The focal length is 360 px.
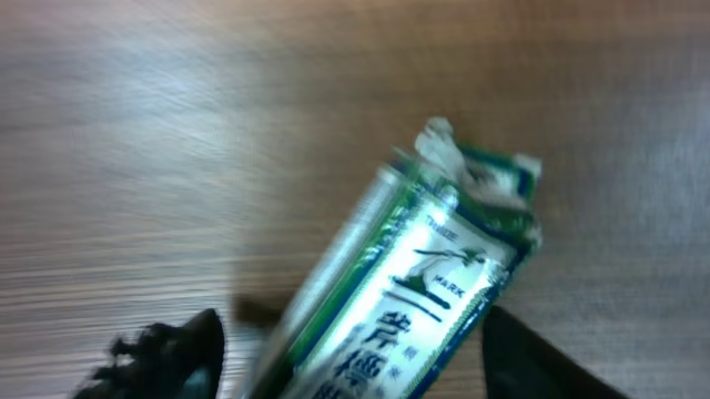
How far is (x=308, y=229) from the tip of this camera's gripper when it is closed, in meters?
0.029

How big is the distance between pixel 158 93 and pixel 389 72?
0.205 feet

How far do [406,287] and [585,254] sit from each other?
0.060 meters

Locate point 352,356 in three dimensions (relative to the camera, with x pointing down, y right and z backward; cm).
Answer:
(3.5, -0.1, -8.2)

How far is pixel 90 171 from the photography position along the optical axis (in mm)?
100

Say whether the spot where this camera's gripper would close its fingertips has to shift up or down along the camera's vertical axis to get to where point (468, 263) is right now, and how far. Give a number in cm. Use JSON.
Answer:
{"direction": "up", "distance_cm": 2.1}

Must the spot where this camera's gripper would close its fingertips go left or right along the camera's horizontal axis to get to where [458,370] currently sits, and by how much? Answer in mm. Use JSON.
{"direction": "right", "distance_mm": 32}

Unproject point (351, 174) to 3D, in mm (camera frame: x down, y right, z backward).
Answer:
(-7, -1, -99)

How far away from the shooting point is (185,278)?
0.105 meters

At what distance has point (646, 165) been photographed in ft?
0.315

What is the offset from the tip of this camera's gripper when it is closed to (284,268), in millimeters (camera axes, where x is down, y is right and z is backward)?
(-14, -19, -8)

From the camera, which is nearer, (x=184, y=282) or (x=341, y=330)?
(x=341, y=330)

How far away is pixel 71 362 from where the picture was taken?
0.110 metres

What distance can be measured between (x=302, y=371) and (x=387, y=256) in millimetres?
36

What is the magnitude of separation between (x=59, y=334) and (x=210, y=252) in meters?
0.055

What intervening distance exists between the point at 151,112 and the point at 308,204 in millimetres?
50

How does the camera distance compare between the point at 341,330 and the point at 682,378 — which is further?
the point at 682,378

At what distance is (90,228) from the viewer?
4.06 inches

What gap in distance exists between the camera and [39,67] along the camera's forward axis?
0.096m

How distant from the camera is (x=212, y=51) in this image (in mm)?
95

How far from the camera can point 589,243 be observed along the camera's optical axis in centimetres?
10.0

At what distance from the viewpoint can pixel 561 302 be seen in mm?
102

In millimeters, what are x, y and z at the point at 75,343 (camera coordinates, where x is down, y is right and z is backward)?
(44, -86, -109)
